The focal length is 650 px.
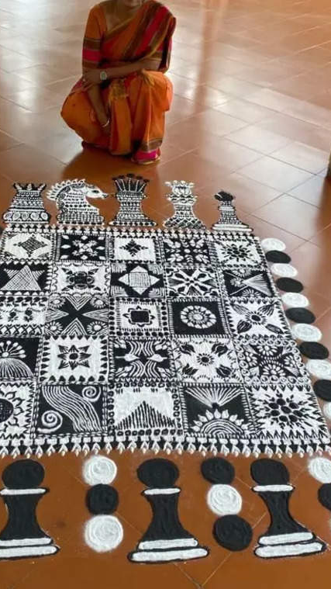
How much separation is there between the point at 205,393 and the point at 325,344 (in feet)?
1.99

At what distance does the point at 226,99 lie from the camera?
4980 mm

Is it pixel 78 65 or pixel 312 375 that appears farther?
pixel 78 65

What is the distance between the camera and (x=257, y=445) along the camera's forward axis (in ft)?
7.15

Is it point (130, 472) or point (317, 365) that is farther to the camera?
point (317, 365)

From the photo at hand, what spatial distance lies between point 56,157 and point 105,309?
1.54 metres

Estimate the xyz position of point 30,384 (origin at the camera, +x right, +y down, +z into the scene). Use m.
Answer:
(-0.48, 0.32, 2.30)

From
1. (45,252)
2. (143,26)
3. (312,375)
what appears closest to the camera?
(312,375)

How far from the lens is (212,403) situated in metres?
2.31

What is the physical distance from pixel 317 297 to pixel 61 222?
1.31m

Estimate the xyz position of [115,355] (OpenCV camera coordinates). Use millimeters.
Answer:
(-190, 234, 2465)

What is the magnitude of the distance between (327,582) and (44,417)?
1007 mm

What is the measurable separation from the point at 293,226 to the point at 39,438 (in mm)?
1913

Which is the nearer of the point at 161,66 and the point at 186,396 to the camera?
the point at 186,396

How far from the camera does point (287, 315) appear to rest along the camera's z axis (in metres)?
2.78

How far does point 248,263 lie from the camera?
3.10 metres

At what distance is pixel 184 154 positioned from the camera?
406 centimetres

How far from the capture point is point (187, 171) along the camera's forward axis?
3.87m

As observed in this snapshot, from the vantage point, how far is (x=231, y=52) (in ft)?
19.7

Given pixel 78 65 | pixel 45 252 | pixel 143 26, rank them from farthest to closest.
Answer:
pixel 78 65 > pixel 143 26 > pixel 45 252

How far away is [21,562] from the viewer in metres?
1.77

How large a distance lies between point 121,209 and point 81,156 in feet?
2.34

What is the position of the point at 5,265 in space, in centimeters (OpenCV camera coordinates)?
(-72, -13, 288)
